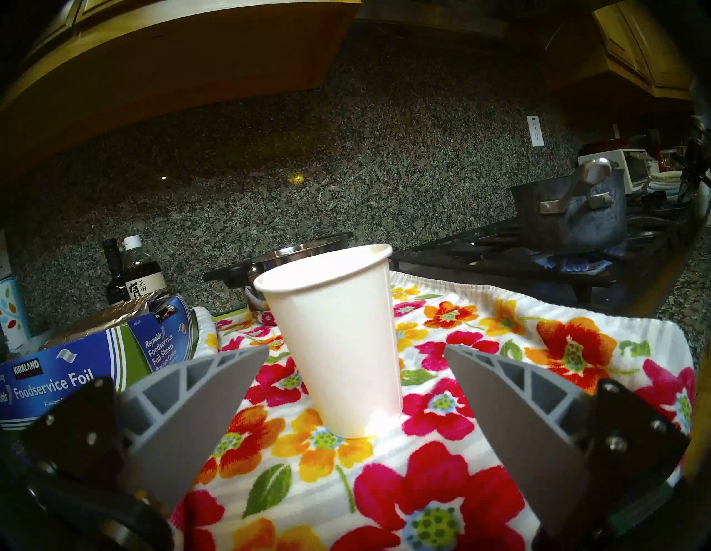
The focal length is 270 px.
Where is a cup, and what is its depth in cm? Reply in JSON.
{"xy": [329, 301], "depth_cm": 13.0}
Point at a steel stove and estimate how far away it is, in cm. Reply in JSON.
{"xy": [603, 280], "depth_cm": 22.7}
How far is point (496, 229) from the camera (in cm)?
65.7
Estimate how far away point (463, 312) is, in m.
0.303
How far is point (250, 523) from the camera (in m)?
0.112
